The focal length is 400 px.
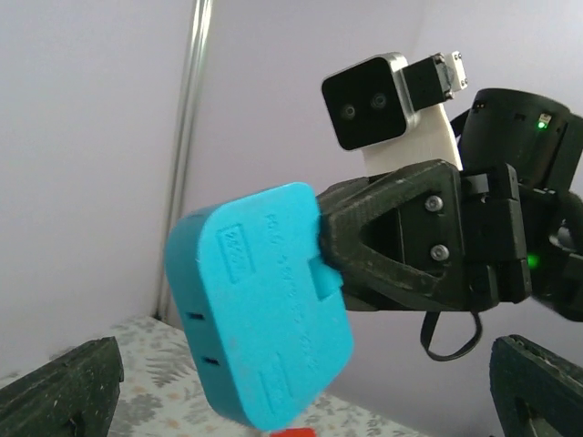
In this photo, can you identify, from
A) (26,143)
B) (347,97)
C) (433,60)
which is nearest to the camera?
(433,60)

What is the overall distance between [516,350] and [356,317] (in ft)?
2.280

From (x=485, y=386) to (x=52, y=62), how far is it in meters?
0.860

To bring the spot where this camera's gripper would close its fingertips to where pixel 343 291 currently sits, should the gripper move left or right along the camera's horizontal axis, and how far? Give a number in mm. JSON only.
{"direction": "right", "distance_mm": 19}

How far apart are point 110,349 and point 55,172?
0.614m

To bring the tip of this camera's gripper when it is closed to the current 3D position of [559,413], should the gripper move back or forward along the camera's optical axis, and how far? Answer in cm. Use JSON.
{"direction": "back", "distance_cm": 2.6}

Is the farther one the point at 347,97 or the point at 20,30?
the point at 20,30

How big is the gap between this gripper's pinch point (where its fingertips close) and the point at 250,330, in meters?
0.018

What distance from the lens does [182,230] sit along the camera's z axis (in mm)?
107

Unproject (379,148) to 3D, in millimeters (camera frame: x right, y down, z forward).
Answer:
(49, -39, 217)

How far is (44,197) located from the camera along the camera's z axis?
0.604m

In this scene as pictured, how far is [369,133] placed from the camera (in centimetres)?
20.9

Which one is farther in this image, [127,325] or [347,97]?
[127,325]

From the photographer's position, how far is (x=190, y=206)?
0.876m

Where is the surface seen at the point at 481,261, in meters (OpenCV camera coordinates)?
(0.085, 0.019, 0.174)

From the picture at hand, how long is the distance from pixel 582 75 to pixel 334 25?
1.323 ft

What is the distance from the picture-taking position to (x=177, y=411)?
2.036 feet

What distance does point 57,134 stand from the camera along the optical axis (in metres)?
0.595

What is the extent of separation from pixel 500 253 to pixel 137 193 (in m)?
0.730

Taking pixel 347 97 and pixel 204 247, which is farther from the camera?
pixel 347 97

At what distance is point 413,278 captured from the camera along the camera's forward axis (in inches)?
6.05

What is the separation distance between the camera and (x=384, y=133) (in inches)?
8.07

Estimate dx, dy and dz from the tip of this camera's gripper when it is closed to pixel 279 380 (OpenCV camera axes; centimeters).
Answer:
(-0.6, 1.2, 1.7)

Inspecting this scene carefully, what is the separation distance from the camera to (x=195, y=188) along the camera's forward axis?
0.866 metres

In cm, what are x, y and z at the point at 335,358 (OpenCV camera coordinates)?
(1.5, 4.6, 12.9)

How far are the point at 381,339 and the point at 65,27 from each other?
72.5 cm

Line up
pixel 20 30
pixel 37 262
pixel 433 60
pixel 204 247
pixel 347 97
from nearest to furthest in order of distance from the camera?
pixel 204 247 < pixel 433 60 < pixel 347 97 < pixel 20 30 < pixel 37 262
